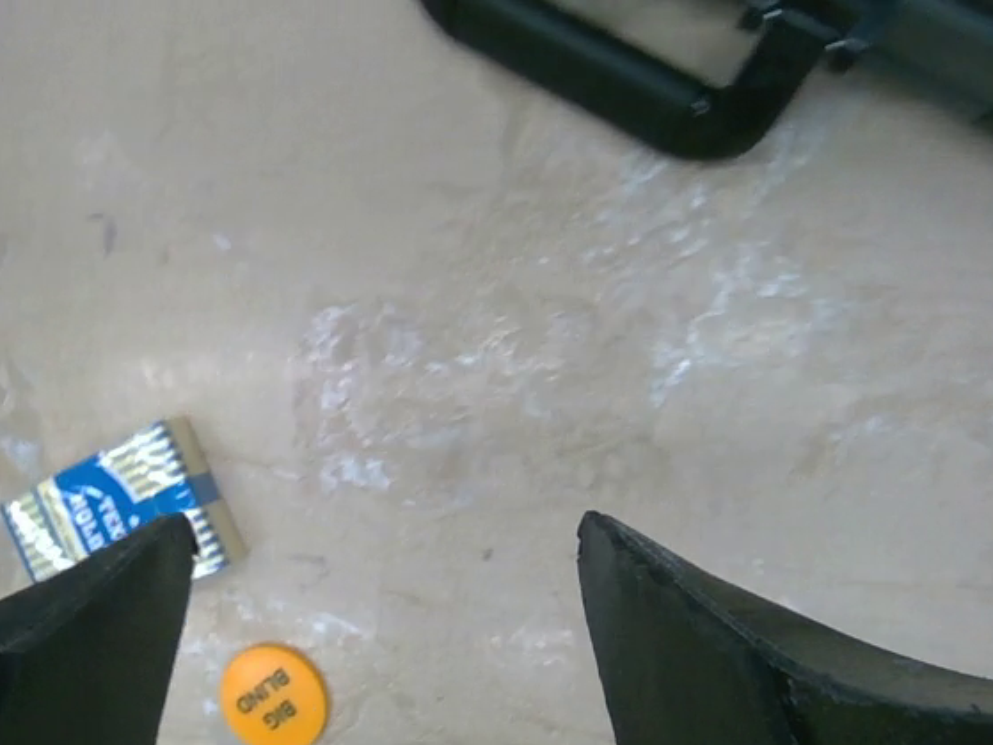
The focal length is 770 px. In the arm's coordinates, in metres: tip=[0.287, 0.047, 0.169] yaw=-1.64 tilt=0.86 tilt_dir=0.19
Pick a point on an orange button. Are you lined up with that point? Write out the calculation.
Orange button: pixel (276, 701)
Where the gripper would land if lowered vertically: (497, 509)
Gap right in the image ~ -0.094 m
Gap up in the image ~ -0.084 m
Image right, in the arm's axes = (cos(yaw), sin(yaw)) = (cos(-1.64), sin(-1.64)) = (-0.069, -0.998)
Image up, in the arm's axes = (-sin(yaw), cos(yaw)) = (0.998, -0.069)
Move = gap right * image right + gap up * image up = -0.094 * (-0.069, -0.998) + (-0.084) * (0.998, -0.069) = (-0.077, 0.100) m
New position = tip + move = (0.287, 0.047) + (-0.077, 0.100) = (0.210, 0.147) m
Length of the move = sqrt((-0.077)**2 + 0.100**2) = 0.126 m
Lined up (within 0.02 m)? 0.126 >= 0.02, so no
